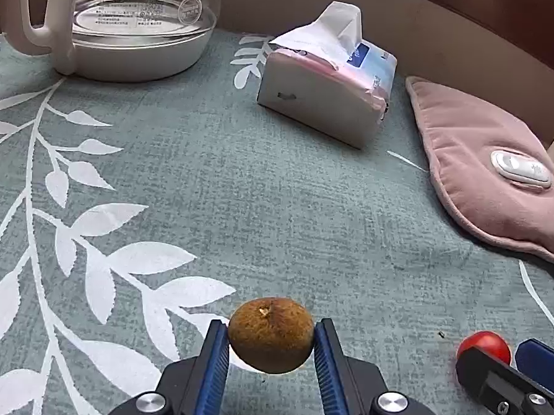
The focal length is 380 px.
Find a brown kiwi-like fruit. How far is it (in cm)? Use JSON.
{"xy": [270, 334], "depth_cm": 11.1}
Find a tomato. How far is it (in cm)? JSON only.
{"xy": [486, 344], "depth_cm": 15.2}
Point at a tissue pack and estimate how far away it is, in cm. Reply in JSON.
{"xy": [328, 79], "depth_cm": 25.0}
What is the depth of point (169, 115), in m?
0.239
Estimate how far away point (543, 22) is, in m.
0.376
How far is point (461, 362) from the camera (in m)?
0.155
